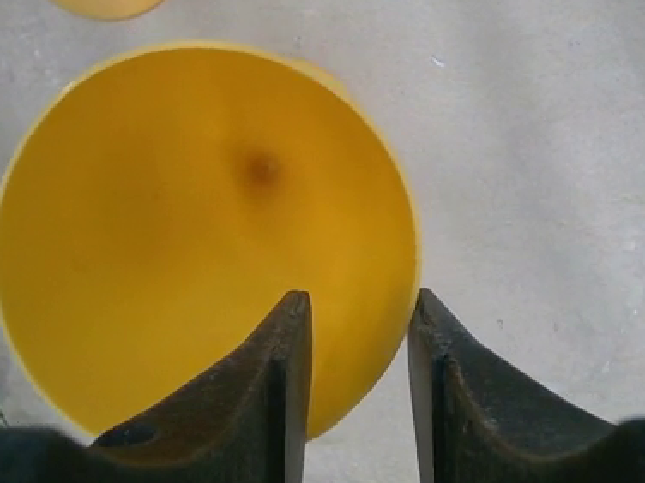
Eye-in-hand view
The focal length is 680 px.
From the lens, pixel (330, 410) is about 5.9 in away.
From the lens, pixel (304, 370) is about 5.3 in away.
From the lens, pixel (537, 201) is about 11.4 in away.
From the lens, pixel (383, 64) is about 11.3 in away.
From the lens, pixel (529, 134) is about 11.3 in away.
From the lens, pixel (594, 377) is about 11.8 in away.
